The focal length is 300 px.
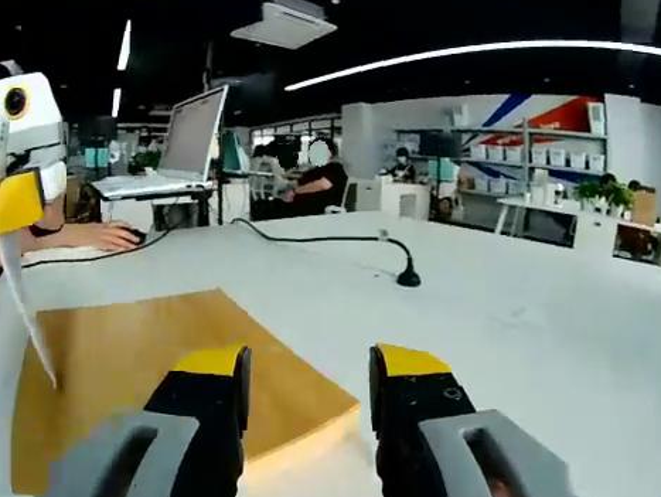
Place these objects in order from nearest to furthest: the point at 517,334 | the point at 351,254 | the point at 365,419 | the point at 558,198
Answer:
the point at 365,419 → the point at 517,334 → the point at 351,254 → the point at 558,198

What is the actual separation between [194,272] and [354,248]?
323 millimetres

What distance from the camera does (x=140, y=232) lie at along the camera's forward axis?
21.09 inches

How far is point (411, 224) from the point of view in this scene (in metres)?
0.933

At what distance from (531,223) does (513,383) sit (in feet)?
15.714

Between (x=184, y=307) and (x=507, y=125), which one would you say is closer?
(x=184, y=307)

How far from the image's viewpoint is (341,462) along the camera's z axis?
14.6cm

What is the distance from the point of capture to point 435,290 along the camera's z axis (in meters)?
0.411

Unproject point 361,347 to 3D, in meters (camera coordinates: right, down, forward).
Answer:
(0.030, 0.094, 0.273)

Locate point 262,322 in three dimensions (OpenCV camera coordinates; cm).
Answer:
(-7.1, 8.0, 30.8)

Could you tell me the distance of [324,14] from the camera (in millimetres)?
2494

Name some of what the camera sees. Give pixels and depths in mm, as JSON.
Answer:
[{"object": "gooseneck microphone", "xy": [406, 276], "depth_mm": 426}, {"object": "monitor", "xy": [191, 136], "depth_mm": 684}, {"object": "long white table", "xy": [542, 340], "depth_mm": 261}]

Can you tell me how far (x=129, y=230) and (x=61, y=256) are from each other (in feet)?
0.535

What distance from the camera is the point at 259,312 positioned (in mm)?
329

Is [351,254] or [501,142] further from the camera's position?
[501,142]

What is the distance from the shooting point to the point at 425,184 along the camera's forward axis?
415.4 centimetres

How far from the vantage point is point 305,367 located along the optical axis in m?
0.196

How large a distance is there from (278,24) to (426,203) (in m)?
2.981
